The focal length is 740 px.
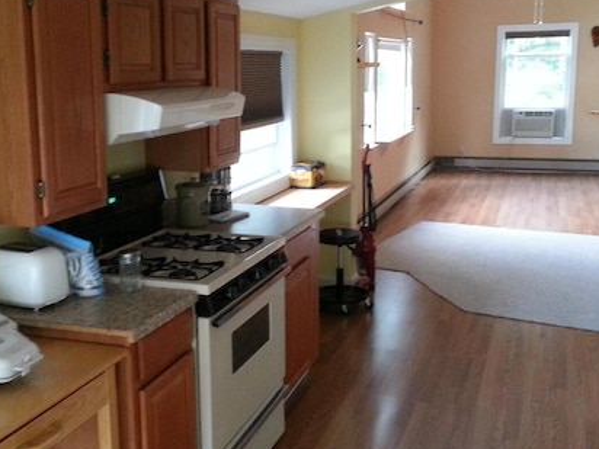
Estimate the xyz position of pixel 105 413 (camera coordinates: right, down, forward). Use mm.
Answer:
(-561, 545, 2141)

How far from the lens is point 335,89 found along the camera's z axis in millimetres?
5278

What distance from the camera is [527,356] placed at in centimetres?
427

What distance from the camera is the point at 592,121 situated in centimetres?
1036

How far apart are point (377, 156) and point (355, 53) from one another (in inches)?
97.6

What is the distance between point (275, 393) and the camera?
321 centimetres

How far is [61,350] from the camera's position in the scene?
85.8 inches

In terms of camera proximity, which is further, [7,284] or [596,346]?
[596,346]

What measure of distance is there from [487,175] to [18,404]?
31.4 ft

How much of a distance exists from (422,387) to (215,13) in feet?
7.01

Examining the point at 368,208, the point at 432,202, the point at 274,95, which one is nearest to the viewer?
the point at 274,95

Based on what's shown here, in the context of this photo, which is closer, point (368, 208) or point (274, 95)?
point (274, 95)

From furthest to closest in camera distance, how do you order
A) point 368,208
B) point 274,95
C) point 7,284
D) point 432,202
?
point 432,202
point 368,208
point 274,95
point 7,284

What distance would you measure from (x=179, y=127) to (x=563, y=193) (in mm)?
7498

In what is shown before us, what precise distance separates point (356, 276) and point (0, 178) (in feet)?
11.8

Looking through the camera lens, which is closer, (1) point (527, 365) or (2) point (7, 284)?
(2) point (7, 284)

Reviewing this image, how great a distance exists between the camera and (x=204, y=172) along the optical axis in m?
3.42

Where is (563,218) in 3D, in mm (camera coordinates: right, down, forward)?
(2789, -63, 7871)

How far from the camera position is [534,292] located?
5416mm

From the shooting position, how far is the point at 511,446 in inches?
129

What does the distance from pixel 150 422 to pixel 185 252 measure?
88 centimetres

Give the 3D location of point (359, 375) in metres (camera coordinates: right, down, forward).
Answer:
(0.32, 0.82, 4.02)

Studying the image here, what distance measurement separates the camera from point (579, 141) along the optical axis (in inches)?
414
